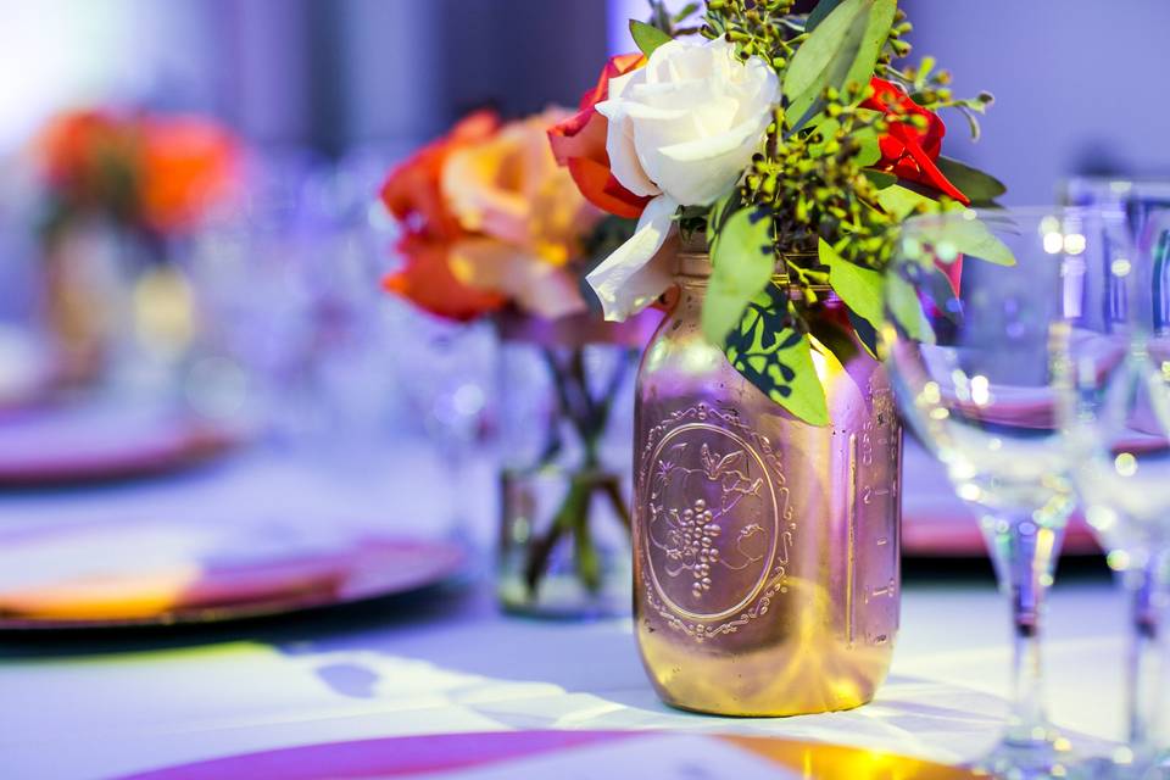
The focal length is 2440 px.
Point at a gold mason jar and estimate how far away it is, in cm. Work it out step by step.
Location: (762, 528)
Edges: (700, 250), (791, 714)
Size in pixels = sqrt((791 - 700)^2 + (714 - 250)^2) = 473 px
Physical size: about 17.2 cm
Depth = focal length * physical size / size in pixels = 2440 * 17.2 / 473 = 88.7 cm
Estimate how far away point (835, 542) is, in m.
0.884
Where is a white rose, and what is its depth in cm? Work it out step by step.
Location: (677, 150)
Edges: (608, 318), (725, 40)
Size in pixels = sqrt((725 - 608)^2 + (318 - 40)^2) = 302 px
Physical size: about 10.6 cm
Depth = focal length * physical size / size in pixels = 2440 * 10.6 / 302 = 85.6 cm
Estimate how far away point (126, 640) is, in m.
1.062
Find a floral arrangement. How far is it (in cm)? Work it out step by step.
Location: (519, 279)
Edges: (468, 118), (600, 586)
Size in pixels = sqrt((600 - 468)^2 + (586 - 118)^2) = 486 px
Physical size: about 21.5 cm
Depth = focal length * physical size / size in pixels = 2440 * 21.5 / 486 = 107.9 cm
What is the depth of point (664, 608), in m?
0.900
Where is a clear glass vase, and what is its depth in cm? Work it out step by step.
Location: (566, 464)
Edges: (563, 616), (570, 318)
Size in pixels = sqrt((570 - 563)^2 + (616 - 318)^2) = 298 px
Physical size: about 13.5 cm
Depth = focal length * physical size / size in pixels = 2440 * 13.5 / 298 = 110.5 cm
